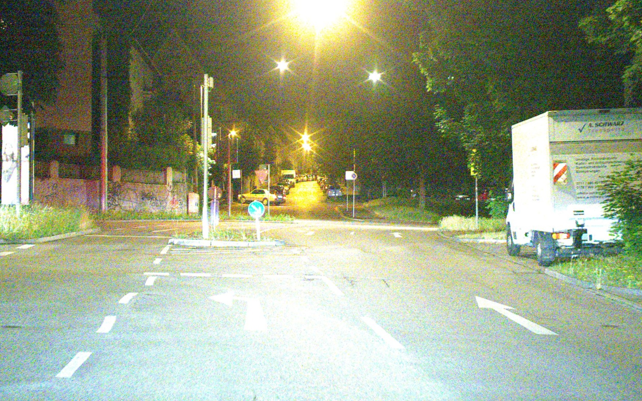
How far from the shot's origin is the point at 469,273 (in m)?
23.2

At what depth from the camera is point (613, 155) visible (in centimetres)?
2364

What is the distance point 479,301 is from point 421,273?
5250 mm

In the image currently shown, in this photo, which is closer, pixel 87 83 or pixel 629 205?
pixel 629 205

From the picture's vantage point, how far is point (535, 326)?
1443 cm

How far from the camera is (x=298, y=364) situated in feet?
35.6

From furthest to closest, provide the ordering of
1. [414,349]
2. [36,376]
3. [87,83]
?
[87,83] > [414,349] > [36,376]

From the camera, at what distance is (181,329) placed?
1318 centimetres

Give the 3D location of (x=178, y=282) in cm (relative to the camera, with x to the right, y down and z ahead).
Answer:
(-221, 126, 1948)

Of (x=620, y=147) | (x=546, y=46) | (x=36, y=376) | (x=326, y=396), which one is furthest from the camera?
(x=546, y=46)

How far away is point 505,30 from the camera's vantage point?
3405cm

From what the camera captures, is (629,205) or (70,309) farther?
(629,205)

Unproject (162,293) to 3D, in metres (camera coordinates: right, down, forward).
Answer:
(-2.20, 1.29, 17.40)

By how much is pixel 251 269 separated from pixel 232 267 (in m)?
0.90

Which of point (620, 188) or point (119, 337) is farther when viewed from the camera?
point (620, 188)

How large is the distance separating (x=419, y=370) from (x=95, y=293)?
26.2 feet

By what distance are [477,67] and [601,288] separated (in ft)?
57.5

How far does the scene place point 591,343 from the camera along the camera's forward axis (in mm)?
12840

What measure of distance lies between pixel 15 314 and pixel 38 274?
643 centimetres

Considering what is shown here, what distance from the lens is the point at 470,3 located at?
125 feet

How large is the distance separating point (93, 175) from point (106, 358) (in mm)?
50785

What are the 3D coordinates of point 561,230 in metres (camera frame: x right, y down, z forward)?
(4.56, 0.57, 23.79)

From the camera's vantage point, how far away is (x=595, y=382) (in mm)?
10104
